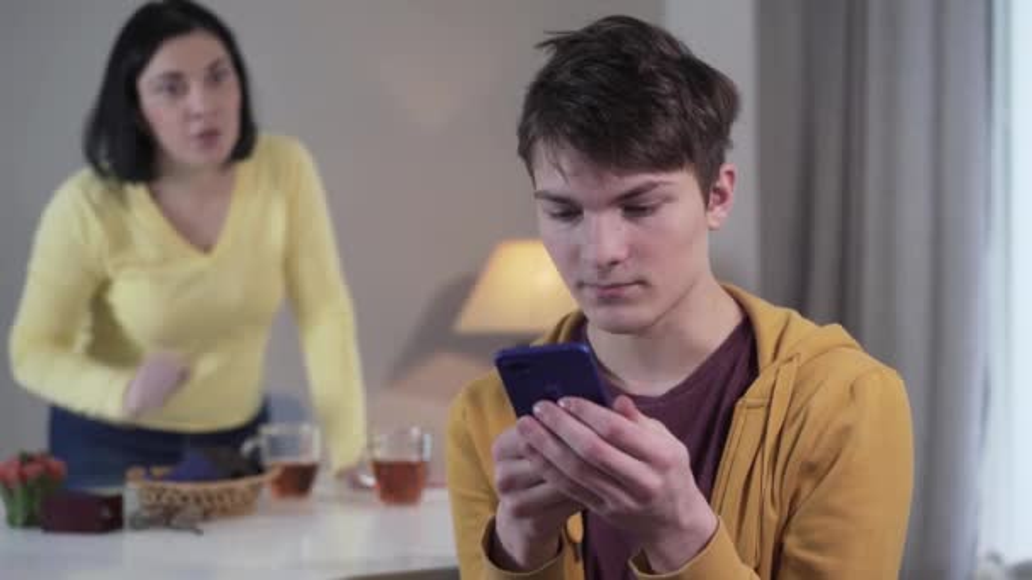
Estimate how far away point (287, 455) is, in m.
1.817
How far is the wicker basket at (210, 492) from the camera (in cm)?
167.3
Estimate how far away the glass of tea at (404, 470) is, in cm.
181.8
